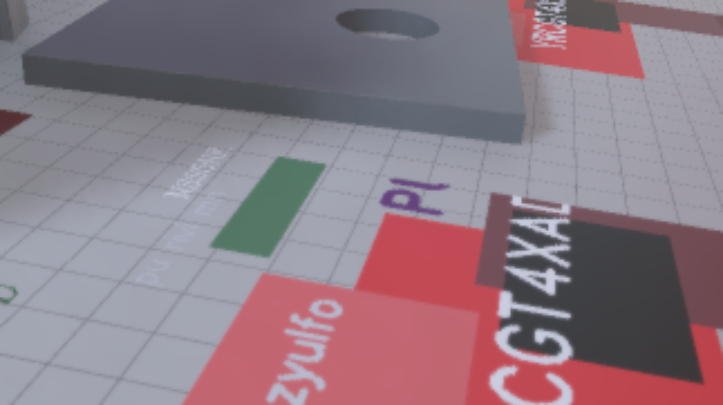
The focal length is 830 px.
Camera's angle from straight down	62 degrees
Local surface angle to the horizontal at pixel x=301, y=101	90 degrees
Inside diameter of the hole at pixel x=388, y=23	4.8cm
